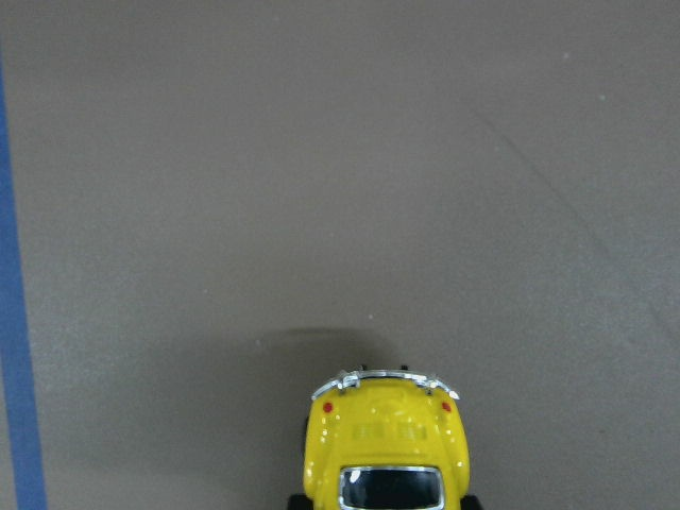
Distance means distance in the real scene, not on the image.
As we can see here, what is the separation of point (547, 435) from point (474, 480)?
0.028 meters

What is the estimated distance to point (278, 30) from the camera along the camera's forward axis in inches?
5.76

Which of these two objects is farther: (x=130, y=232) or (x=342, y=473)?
(x=130, y=232)

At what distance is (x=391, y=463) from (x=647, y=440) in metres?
0.097

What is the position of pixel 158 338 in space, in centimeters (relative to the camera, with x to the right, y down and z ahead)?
(-5.7, 2.7, 15.7)

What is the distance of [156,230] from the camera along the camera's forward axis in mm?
154

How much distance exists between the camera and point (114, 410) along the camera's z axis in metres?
0.159

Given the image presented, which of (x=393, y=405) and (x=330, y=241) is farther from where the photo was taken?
(x=330, y=241)

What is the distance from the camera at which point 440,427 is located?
13.4 centimetres

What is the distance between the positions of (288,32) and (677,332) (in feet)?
0.507

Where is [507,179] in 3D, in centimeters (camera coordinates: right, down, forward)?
(5.2, -2.3, 15.2)

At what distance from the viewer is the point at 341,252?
15.5 centimetres

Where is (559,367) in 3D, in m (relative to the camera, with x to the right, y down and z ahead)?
(0.072, 0.037, 0.159)

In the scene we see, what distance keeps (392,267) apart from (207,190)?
62mm

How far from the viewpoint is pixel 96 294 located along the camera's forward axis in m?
0.156

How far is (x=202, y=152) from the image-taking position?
0.151 m

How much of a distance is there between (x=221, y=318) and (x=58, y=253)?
0.055 m

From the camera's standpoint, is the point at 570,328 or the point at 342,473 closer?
the point at 342,473

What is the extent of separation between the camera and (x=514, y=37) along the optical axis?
0.483 feet

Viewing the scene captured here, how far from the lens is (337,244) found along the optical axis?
154mm

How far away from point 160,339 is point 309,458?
0.061 m
